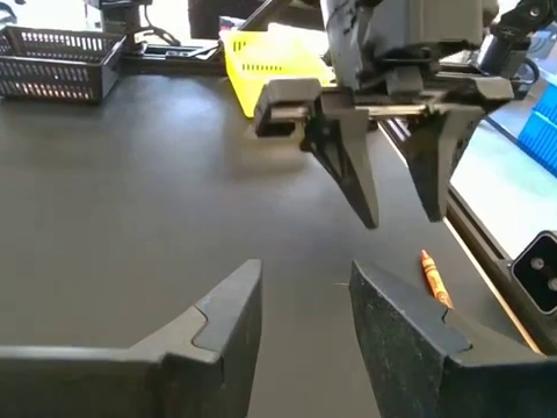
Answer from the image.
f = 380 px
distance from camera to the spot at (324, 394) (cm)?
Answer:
~21.2 centimetres.
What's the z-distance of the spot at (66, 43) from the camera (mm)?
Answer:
~497 millimetres.
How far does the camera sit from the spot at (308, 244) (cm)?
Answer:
~30.4 centimetres.
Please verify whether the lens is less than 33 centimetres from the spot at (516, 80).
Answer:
No.
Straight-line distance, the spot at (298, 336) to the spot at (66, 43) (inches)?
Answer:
~19.8 inches.
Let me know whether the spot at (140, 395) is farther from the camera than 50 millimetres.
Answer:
No.
